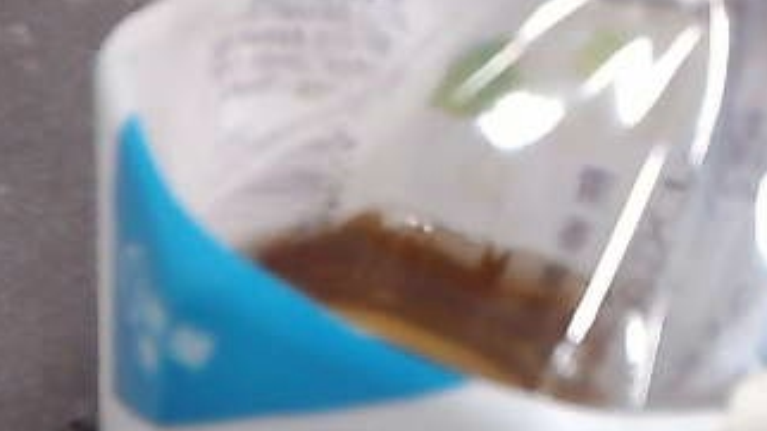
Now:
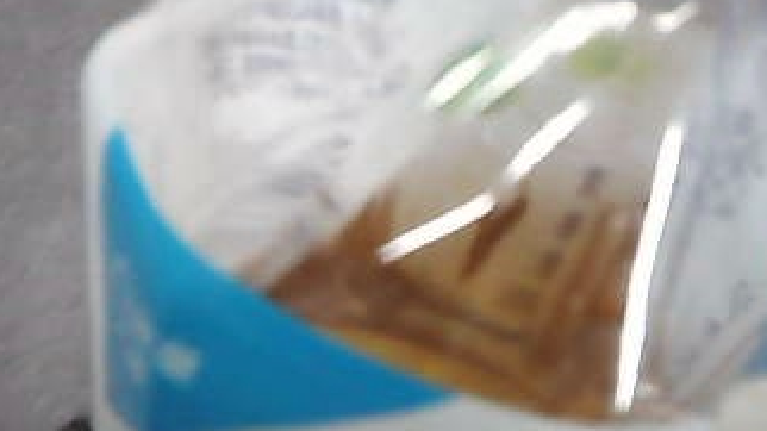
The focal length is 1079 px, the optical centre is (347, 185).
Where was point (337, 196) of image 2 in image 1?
moved
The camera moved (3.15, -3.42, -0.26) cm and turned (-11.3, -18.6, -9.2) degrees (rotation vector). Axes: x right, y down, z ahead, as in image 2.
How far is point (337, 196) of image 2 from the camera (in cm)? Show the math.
Same point in image 1: it moved, so can't triangulate
Estimated depth ≈ 14.4 cm
